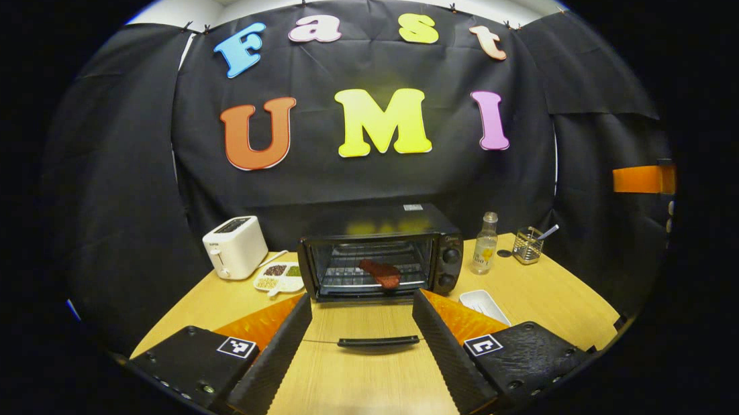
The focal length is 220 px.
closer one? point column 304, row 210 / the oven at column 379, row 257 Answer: the oven at column 379, row 257
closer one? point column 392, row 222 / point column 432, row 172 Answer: point column 392, row 222
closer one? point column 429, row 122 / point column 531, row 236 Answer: point column 531, row 236
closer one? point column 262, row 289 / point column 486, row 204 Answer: point column 262, row 289
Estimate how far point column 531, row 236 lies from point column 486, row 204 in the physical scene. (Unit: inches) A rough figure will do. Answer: approximately 11 inches
